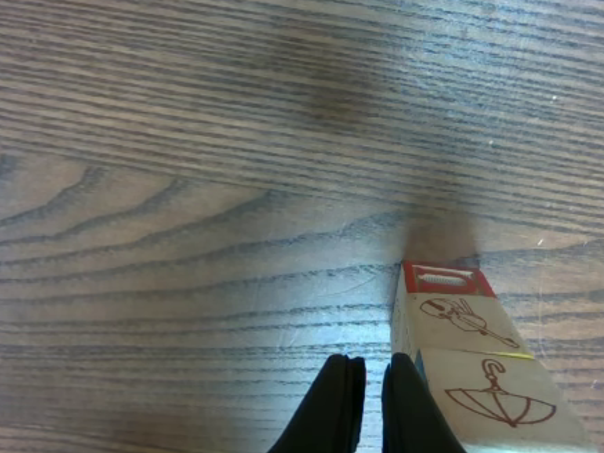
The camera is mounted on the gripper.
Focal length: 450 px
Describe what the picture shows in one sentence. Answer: Two black gripper fingers are beside a stack of blocks with line drawings on them, standing on a wood-grain surface.
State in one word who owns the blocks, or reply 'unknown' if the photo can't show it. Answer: Unknown
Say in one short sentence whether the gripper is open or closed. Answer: The gripper is slightly open, with a narrow gap between its fingers.
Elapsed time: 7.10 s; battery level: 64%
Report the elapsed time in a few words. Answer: 7.10 s
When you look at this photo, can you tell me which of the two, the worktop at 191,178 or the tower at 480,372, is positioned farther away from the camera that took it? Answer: I think the worktop.
